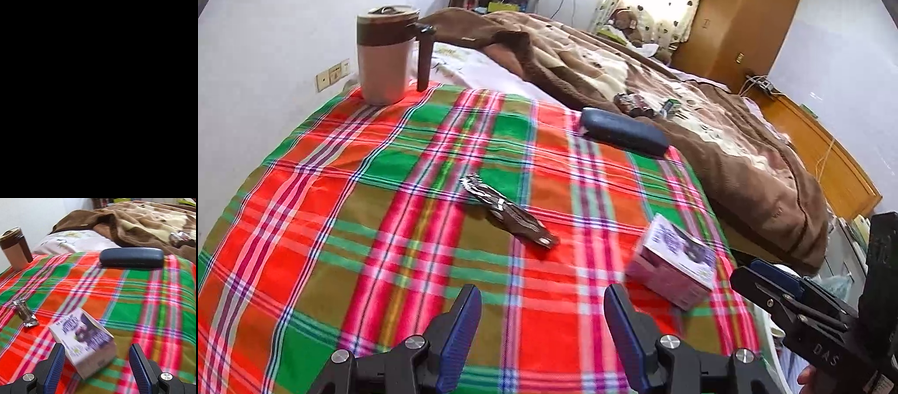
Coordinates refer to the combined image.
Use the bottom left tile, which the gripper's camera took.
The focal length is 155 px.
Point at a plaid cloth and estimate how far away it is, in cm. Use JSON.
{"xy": [139, 303], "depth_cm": 23.3}
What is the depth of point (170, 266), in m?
0.291
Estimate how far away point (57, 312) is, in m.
0.258
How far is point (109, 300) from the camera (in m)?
0.253
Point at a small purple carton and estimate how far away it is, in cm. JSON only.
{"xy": [83, 342], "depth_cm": 15.6}
